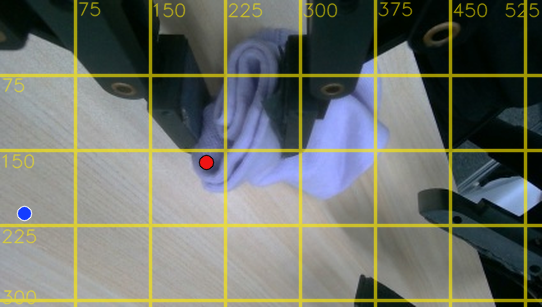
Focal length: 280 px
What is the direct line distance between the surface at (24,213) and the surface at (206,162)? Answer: Best guess: 8.8cm.
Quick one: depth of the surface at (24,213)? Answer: 11.4cm or so.
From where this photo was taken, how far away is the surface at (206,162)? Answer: It's about 8.9cm away.
